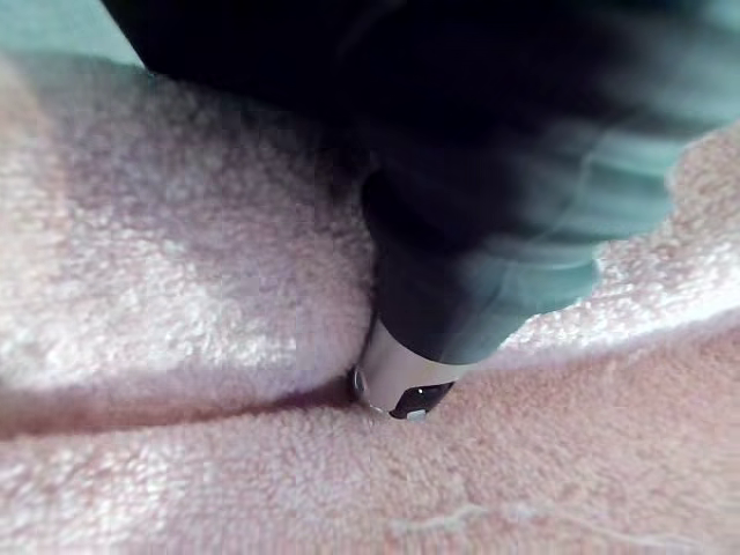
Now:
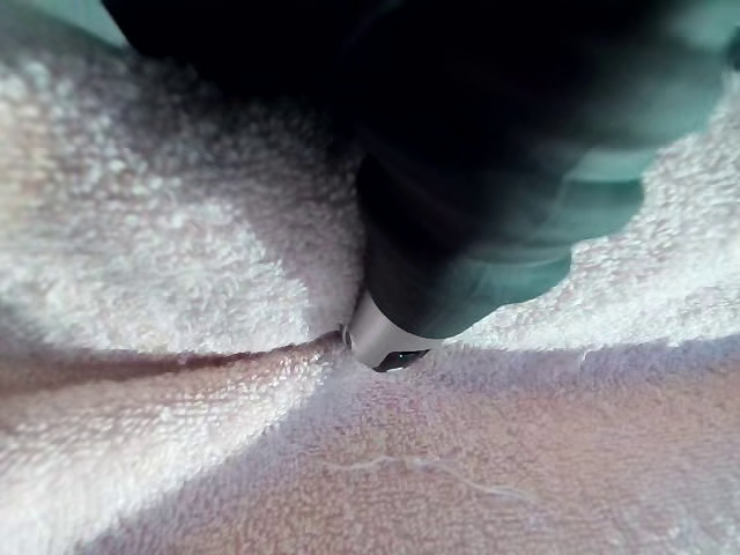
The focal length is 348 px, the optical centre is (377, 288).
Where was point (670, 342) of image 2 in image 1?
out of view
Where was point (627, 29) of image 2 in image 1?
on the gripper
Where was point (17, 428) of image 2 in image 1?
out of view
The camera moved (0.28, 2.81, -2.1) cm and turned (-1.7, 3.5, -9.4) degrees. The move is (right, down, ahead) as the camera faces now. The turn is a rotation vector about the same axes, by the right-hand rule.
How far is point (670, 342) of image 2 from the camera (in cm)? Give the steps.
Match in image 1: out of view, so can't triangulate
Depth by eye ≈ 13.1 cm
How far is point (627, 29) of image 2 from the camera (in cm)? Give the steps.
Match in image 1: it moves with the camera, so can't triangulate
Depth by eye ≈ 4.3 cm
